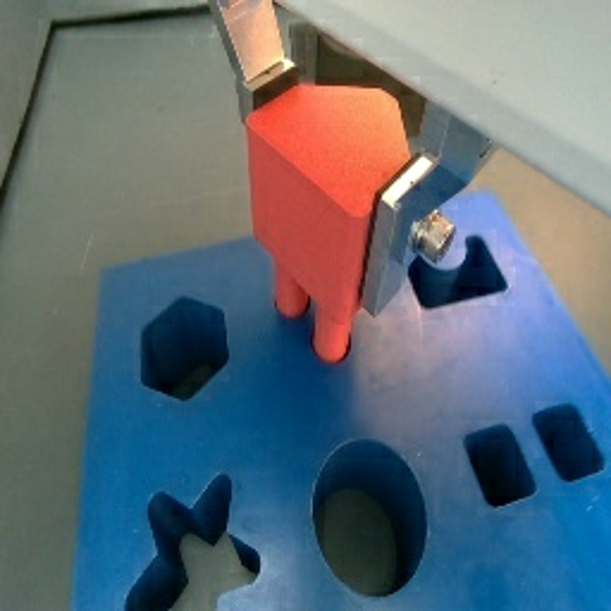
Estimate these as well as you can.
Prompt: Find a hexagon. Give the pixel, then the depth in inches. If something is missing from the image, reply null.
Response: (177, 347), 7.9 in

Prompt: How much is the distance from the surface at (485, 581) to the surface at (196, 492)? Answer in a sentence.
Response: The surface at (196, 492) lies at a distance from the surface at (485, 581) of about 4.3 in.

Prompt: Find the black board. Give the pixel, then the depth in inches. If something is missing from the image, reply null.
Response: null

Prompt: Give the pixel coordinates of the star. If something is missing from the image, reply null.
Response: (196, 545)

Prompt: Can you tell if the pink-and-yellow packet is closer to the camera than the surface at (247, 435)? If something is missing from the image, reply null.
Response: null

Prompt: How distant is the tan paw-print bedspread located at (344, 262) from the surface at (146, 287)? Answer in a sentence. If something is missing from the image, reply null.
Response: null

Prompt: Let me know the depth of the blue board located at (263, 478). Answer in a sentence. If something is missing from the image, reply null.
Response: The distance from the camera to the blue board located at (263, 478) is 5.8 in.

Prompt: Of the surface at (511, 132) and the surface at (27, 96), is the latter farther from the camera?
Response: yes

